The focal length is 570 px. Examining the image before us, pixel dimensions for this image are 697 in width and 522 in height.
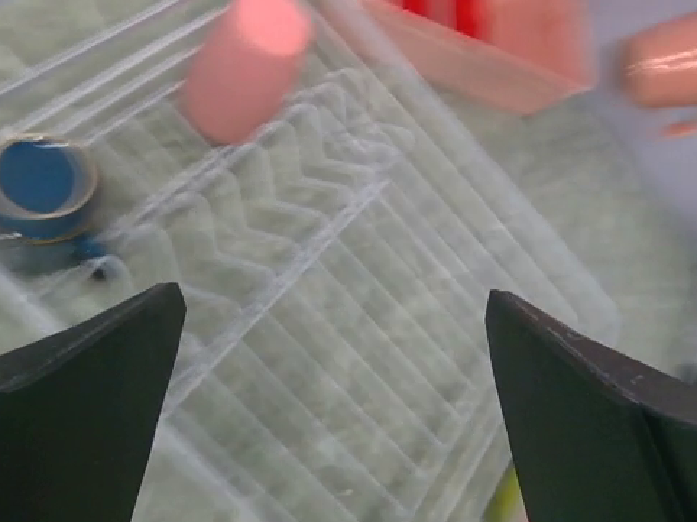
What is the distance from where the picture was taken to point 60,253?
0.387 m

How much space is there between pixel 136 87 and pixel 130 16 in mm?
64

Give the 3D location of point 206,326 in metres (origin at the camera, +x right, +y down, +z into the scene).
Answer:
(-0.105, 0.048, 0.423)

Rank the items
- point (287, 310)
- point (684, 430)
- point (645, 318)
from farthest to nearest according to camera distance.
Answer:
point (645, 318) > point (287, 310) > point (684, 430)

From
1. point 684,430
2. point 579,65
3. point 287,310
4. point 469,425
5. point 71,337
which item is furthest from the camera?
point 579,65

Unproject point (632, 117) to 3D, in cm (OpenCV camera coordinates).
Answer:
(38.5, -19.4, 74.9)

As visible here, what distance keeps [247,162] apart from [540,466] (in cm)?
39.8

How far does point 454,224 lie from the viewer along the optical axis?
55.7 cm

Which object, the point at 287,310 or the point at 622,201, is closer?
the point at 287,310

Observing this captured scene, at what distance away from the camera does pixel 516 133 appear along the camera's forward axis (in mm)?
632

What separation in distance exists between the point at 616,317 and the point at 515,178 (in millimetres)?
196

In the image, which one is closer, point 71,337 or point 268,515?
point 71,337

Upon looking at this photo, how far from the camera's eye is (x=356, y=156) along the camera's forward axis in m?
0.521

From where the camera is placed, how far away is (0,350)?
360 millimetres

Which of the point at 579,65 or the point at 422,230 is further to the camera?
the point at 579,65

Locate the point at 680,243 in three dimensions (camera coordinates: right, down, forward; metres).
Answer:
(0.434, -0.023, 0.728)

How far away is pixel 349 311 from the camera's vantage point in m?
0.480

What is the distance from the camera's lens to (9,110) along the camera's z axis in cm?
39.3

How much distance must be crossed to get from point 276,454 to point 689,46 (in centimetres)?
39.7

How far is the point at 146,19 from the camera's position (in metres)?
0.456

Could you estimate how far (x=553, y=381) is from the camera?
102 millimetres

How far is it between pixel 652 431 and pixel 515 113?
62.2cm

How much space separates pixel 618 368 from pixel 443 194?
0.477 metres
